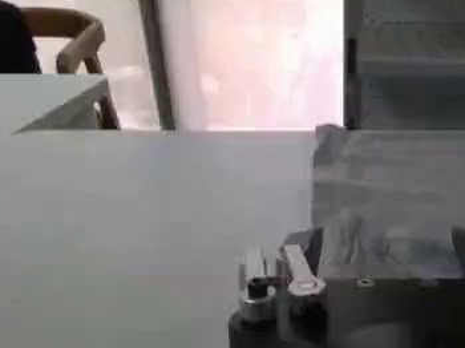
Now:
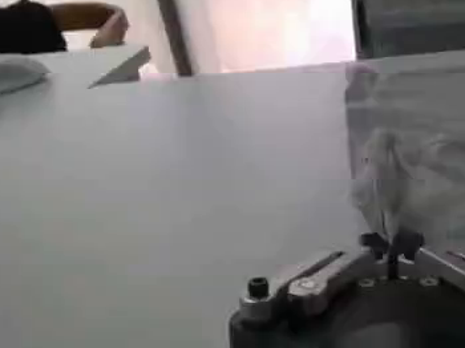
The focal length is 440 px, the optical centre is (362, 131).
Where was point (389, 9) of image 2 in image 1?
[381, 55]
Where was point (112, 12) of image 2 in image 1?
[88, 23]
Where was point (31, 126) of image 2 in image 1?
out of view
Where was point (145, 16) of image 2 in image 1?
[126, 29]
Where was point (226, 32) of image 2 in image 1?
[210, 54]
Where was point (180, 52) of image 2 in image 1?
[159, 70]
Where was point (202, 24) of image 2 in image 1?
[186, 44]
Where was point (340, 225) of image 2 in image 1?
out of view
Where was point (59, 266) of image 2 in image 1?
out of view
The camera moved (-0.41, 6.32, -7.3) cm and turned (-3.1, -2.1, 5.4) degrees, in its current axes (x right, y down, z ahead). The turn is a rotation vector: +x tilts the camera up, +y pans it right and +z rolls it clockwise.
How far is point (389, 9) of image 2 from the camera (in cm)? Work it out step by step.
Same point in image 1: (381, 55)
Lens distortion: small
Corrected for the turn = (381, 55) rotated by (3.1, 2.1, -5.4) degrees = (389, 28)
Parallax in y = 28 - 9 = 19 px
Pixels from centre = 28 - 131 = -103 px
Depth = (focal length * move down - pixels from centre * move ahead) / parallax = (440 * 6.32 - (-103) * (-7.3)) / 19 = (2780.8 - 751.9) / 19 = 2028.9 / 19 = 106.8 cm
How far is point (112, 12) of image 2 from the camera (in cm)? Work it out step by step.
Same point in image 1: (88, 23)
Lens distortion: small
Corrected for the turn = (88, 23) rotated by (3.1, 2.1, -5.4) degrees = (97, 26)
Parallax in x = 97 - 112 = -15 px
Pixels from centre = 97 - 362 = -265 px
Depth = (focal length * move right - pixels from centre * move ahead) / parallax = (440 * (-0.41) - (-265) * (-7.3)) / (-15) = (-180.4 - 1934.5) / (-15) = -2114.9 / (-15) = 141.0 cm
